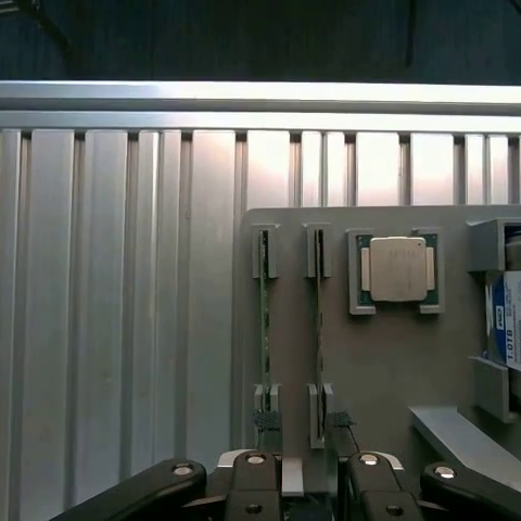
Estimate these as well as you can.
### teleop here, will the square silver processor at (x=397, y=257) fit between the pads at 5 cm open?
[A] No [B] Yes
B

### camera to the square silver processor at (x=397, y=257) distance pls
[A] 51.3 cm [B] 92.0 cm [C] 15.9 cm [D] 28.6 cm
D

